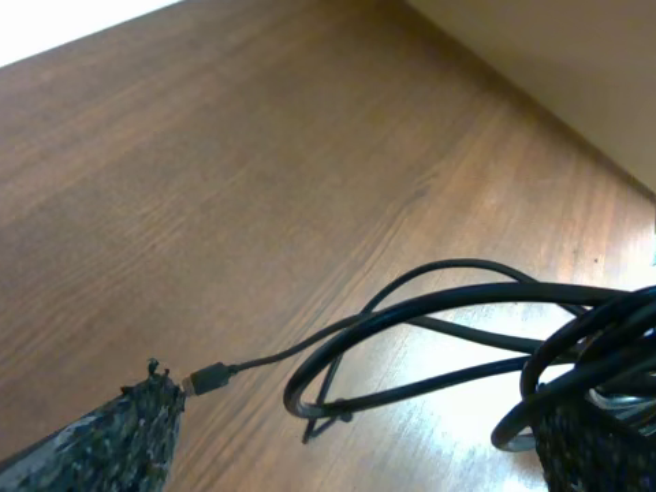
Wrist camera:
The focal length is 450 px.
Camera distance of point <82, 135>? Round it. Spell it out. forty-six centimetres
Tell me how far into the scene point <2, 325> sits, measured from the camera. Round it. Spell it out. thirty-five centimetres
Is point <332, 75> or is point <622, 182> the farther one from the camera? point <622, 182>
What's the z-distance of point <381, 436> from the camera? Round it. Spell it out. forty centimetres
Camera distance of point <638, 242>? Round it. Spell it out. seventy centimetres
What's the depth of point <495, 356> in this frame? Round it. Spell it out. forty-eight centimetres
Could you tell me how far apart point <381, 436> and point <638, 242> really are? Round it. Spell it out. fifty-nine centimetres
